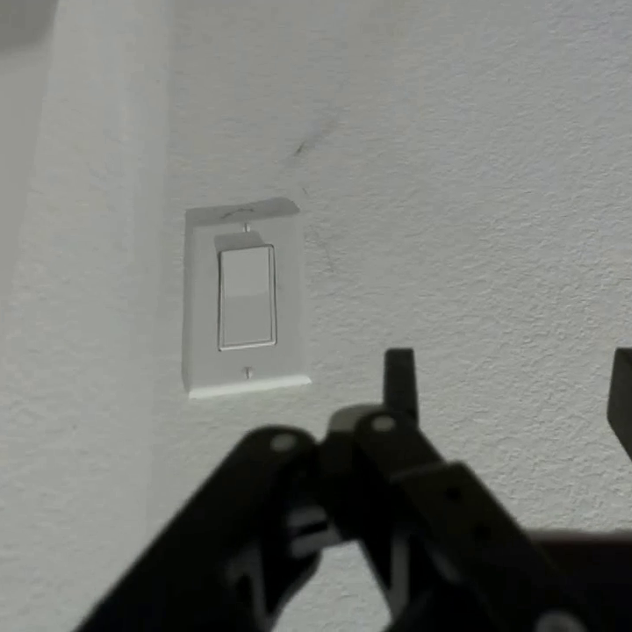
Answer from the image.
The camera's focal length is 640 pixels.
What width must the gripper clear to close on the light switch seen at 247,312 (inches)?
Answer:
About 1.3 inches.
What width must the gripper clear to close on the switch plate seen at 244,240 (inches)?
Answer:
About 2.7 inches.
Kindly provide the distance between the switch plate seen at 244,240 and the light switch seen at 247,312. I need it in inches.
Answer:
Estimated: 2.0 inches.
